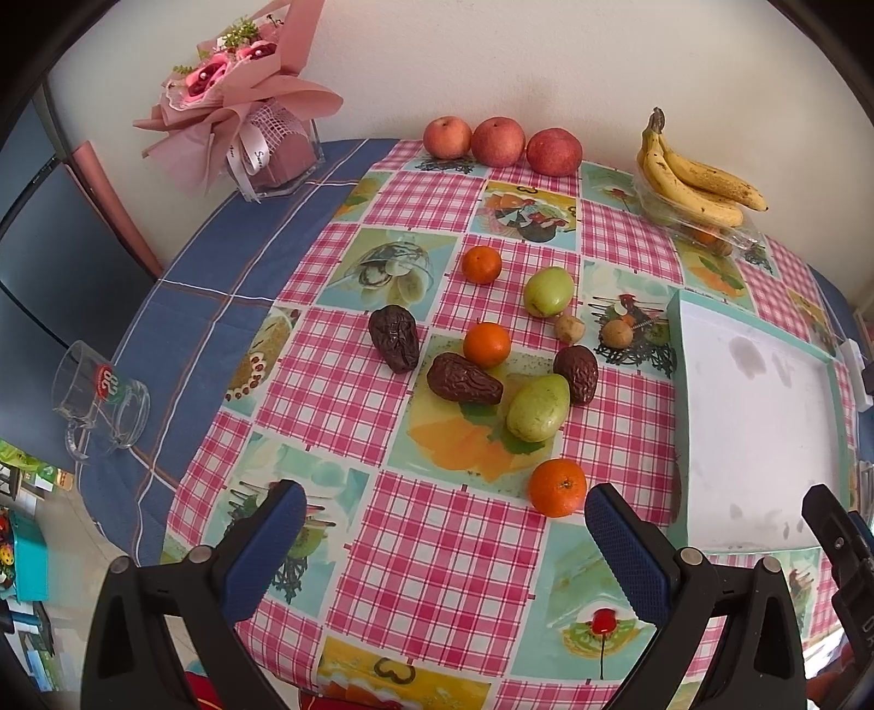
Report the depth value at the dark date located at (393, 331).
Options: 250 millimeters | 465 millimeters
250 millimeters

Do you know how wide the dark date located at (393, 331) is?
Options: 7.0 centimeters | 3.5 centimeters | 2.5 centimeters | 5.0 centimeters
3.5 centimeters

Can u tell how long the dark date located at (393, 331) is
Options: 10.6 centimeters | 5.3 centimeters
5.3 centimeters

